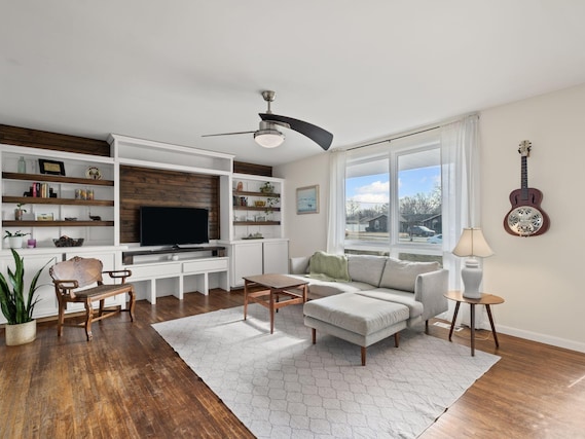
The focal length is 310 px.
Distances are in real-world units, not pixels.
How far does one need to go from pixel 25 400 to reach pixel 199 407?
4.28ft

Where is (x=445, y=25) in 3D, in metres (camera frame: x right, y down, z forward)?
(1.04, -1.31, 2.07)

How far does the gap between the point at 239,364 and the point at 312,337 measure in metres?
0.91

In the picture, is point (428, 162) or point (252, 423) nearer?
point (252, 423)

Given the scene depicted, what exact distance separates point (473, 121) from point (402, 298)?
2293mm

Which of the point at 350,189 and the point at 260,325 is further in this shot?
the point at 350,189

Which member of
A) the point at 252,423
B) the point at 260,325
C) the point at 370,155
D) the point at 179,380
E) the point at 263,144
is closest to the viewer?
the point at 252,423

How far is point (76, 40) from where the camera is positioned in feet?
7.33

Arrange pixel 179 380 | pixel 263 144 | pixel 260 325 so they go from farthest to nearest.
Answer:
pixel 260 325
pixel 263 144
pixel 179 380

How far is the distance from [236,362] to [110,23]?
9.28ft

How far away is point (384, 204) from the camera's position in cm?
490

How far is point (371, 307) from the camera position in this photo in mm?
3042

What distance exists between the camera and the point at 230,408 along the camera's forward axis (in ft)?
7.08

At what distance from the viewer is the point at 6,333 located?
3.25 meters

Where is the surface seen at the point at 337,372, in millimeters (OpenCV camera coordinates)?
(390, 1316, 2639)

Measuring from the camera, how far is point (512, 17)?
200 centimetres

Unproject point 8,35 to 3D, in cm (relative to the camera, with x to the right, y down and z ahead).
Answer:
(-199, -129, 217)

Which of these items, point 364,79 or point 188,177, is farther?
point 188,177

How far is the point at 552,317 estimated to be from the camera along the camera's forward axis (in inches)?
125

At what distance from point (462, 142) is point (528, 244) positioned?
1402mm

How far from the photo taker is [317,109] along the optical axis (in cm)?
359

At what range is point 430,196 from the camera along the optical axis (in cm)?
431

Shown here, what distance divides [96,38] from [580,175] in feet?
14.4
